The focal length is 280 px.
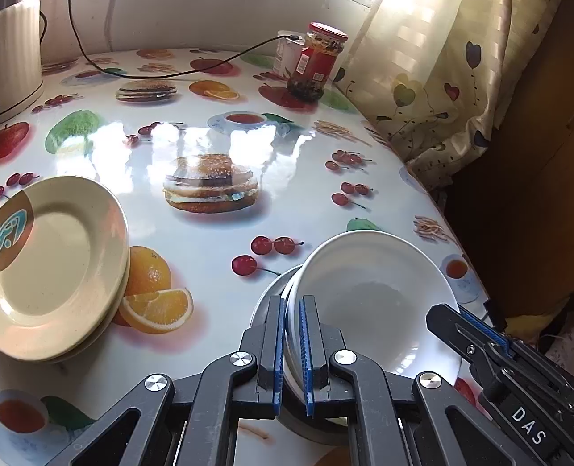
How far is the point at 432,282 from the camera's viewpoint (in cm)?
15.7

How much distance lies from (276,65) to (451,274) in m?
0.471

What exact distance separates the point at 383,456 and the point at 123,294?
192mm

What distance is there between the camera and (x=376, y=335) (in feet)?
0.515

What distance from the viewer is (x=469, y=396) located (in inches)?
7.70

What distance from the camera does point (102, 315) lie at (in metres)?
0.130

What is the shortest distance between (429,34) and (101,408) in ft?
2.316

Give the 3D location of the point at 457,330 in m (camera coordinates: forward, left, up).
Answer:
(0.124, -0.095, -0.054)

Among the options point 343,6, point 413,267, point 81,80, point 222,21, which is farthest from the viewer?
point 343,6

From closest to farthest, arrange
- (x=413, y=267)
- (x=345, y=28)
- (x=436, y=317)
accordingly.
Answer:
(x=436, y=317) < (x=413, y=267) < (x=345, y=28)

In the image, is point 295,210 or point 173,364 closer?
point 173,364

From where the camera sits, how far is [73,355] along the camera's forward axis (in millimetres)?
122

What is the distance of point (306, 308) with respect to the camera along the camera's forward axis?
0.355 ft

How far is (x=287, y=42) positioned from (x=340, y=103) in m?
0.155

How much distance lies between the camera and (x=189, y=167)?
26.4 centimetres

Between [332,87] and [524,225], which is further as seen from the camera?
[524,225]

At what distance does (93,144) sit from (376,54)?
56.0 cm

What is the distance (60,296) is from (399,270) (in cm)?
22.4

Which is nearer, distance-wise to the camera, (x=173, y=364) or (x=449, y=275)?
(x=173, y=364)

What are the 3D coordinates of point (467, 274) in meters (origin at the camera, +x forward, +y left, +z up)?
(0.300, -0.235, -0.054)

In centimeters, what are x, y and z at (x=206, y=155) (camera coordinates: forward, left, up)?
(28.1, 8.7, 8.4)

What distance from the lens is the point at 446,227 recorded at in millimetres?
343

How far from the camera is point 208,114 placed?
0.329 metres
